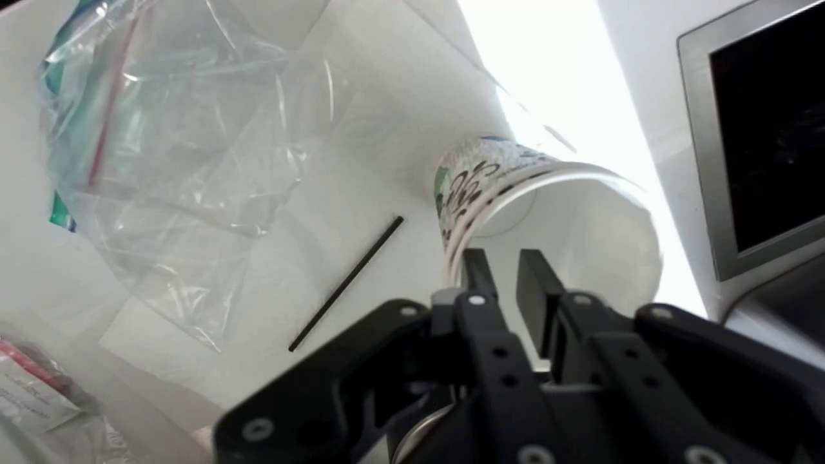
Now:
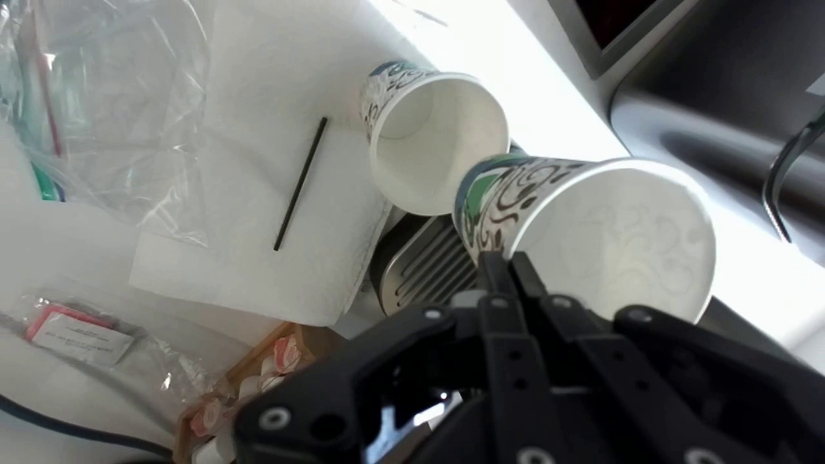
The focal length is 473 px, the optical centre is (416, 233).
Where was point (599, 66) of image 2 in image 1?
[729, 269]
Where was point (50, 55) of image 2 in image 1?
[131, 77]
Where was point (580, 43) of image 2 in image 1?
[718, 239]
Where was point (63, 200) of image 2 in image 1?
[73, 229]
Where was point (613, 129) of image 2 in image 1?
hidden
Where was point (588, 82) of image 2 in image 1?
[712, 282]
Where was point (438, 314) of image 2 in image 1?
on the gripper
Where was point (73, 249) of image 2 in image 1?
[58, 285]
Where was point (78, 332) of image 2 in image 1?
[18, 383]
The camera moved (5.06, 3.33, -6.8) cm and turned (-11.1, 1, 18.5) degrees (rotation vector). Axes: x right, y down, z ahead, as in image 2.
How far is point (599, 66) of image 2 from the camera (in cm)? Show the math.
Same point in image 1: (729, 269)
Lens distortion: small
Without the rotation = (729, 269) rotated by (11.1, -1, -18.5) degrees = (705, 77)
Disparity in x = 705 − 599 = 106 px
Pixels from centre = 705 − 416 = 289 px
Depth = (focal length × move right − pixels from centre × move ahead) / disparity = (473 × 5.06 − 289 × (-6.8)) / 106 = (2393.38 − (-1965.2)) / 106 = 4358.58 / 106 = 41.1 cm
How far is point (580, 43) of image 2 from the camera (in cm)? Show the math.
Same point in image 1: (718, 239)
Lens distortion: small
Without the rotation = (718, 239) rotated by (11.1, -1, -18.5) degrees = (688, 50)
Disparity in x = 688 − 580 = 108 px
Pixels from centre = 688 − 416 = 272 px
Depth = (focal length × move right − pixels from centre × move ahead) / disparity = (473 × 5.06 − 272 × (-6.8)) / 108 = (2393.38 − (-1849.6)) / 108 = 4242.98 / 108 = 39.3 cm
